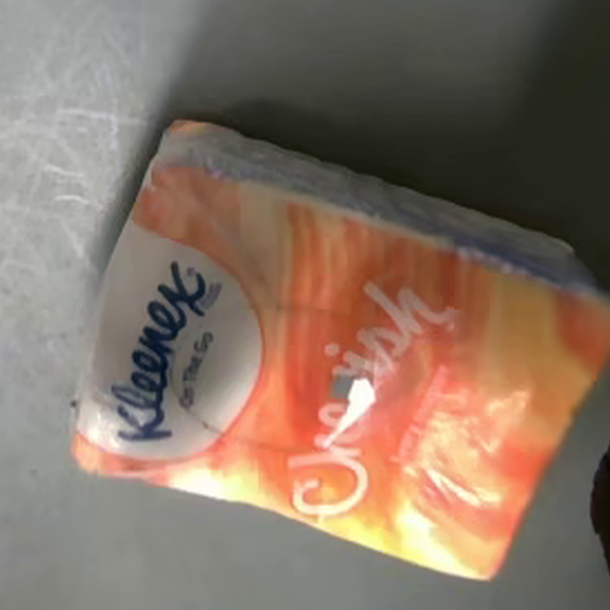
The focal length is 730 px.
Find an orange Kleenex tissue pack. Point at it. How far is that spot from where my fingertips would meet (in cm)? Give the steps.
Where the fingertips would meet: pixel (238, 469), depth ≈ 9.5 cm
Orange Kleenex tissue pack: pixel (352, 357), depth ≈ 10.4 cm
Forward = object depth - fingertip depth = 10.4 - 9.5 = 0.9 cm
Right of the fingertips ≈ 1.6 cm
Down from the fingertips ≈ -1.3 cm
Distance = √(forward² + right² + down²) = √(0.9² + 1.6² + (-1.3)²) = 2.2 cm
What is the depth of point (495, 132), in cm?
12.0
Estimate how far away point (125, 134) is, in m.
0.123
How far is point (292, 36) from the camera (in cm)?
11.7
